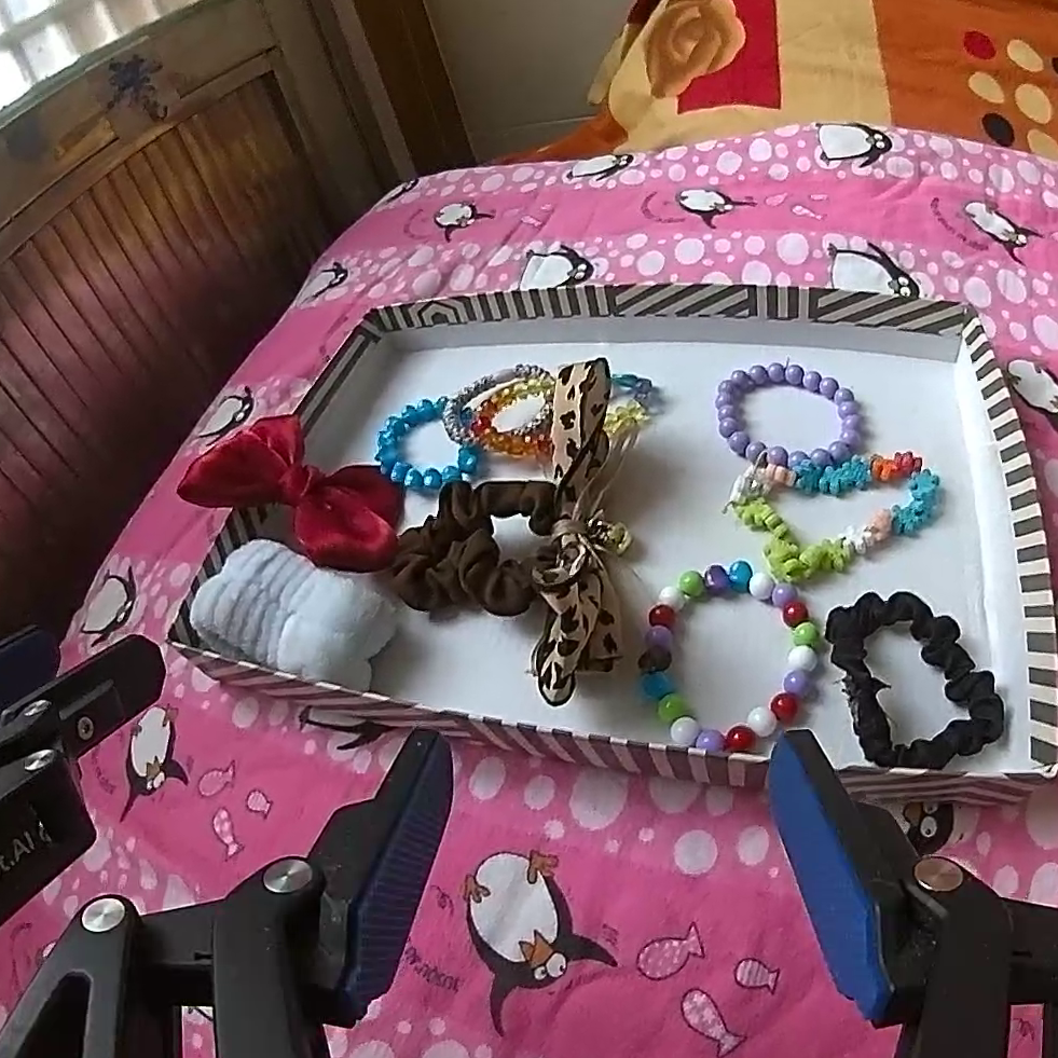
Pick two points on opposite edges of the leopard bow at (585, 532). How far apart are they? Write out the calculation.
Actual size ≈ 3.2 cm
Endpoints: (552, 530), (630, 536)
Size in the image = √((630 - 552)² + (536 - 530)²) = 78 px
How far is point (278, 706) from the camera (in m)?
0.253
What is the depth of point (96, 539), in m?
0.432
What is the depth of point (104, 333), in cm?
39.9
